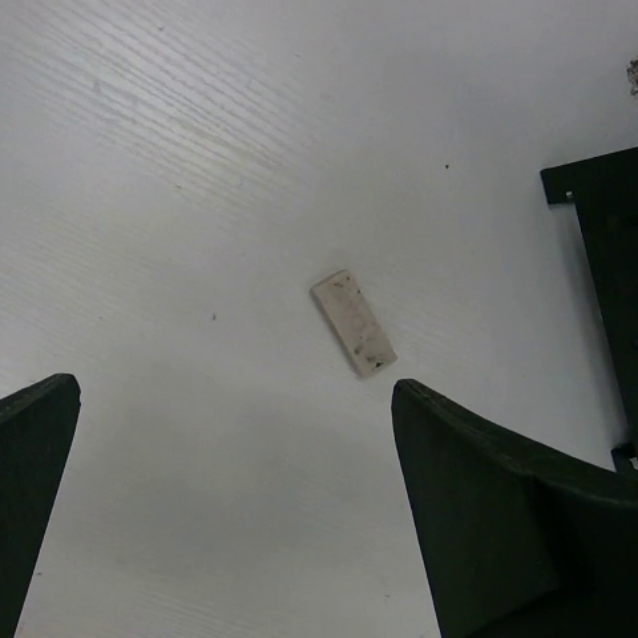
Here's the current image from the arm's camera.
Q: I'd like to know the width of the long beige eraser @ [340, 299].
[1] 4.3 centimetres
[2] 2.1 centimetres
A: [2] 2.1 centimetres
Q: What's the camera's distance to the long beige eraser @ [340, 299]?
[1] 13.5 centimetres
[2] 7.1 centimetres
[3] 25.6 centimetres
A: [3] 25.6 centimetres
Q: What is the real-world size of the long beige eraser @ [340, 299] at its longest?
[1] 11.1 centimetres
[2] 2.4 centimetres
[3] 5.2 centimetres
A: [3] 5.2 centimetres
